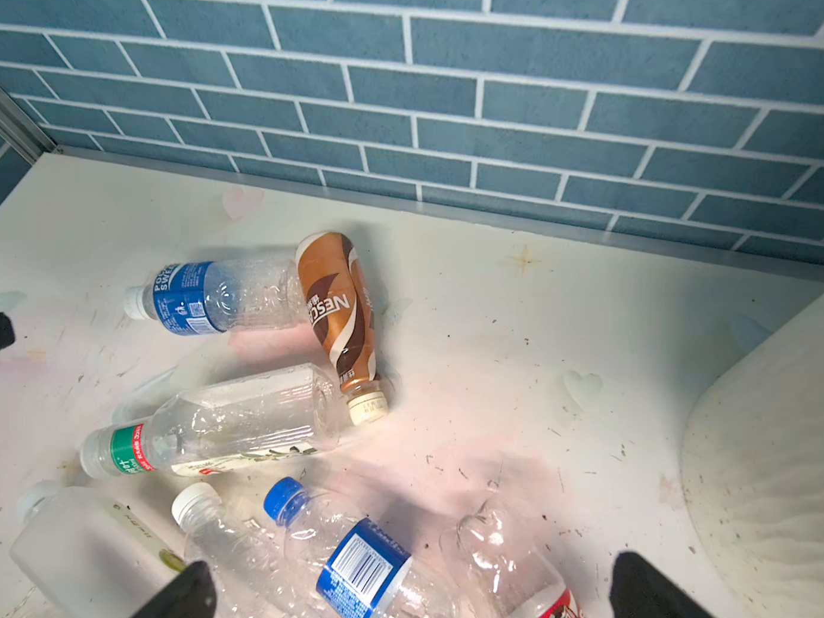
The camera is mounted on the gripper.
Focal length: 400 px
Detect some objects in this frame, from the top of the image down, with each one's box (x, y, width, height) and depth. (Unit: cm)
brown Nescafe bottle: [296, 232, 92, 193], 34.7 cm
clear plastic bottle: [124, 255, 184, 80], 36.0 cm
clear plastic bottle: [80, 363, 268, 115], 30.2 cm

